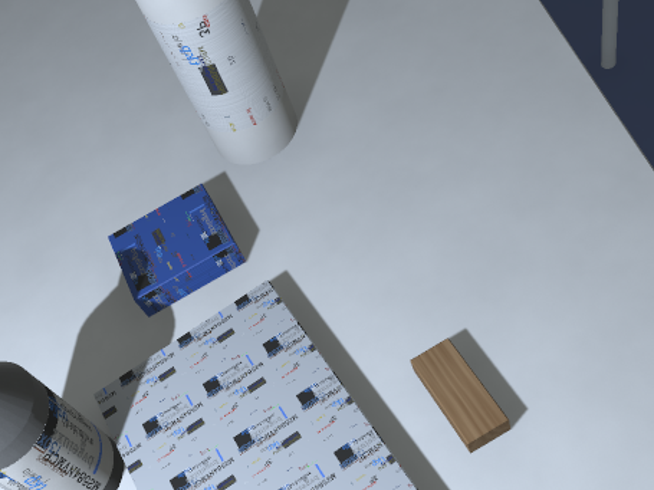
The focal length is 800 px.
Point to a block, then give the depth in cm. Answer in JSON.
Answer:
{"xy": [460, 395], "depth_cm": 50.0}

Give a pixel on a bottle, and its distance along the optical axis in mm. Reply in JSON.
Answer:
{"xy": [17, 434], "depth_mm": 452}

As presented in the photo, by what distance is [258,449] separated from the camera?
0.51 meters

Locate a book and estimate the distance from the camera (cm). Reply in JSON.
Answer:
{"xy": [262, 477], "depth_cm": 49.9}

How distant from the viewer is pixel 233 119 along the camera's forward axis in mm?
654

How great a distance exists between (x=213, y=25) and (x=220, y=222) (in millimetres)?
145

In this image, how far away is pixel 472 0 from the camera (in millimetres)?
741

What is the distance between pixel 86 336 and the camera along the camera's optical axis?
0.63 metres

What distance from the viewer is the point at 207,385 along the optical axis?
0.55 meters

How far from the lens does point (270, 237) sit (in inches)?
25.24

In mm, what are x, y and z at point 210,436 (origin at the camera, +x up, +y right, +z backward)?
(-128, -78, -527)

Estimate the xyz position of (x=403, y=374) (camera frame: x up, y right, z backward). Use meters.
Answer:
(-0.088, 0.051, -0.539)

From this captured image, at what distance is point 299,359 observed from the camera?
54.4 centimetres

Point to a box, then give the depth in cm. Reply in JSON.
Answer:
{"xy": [174, 250], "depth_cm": 62.4}

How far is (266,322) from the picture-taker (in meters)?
0.57
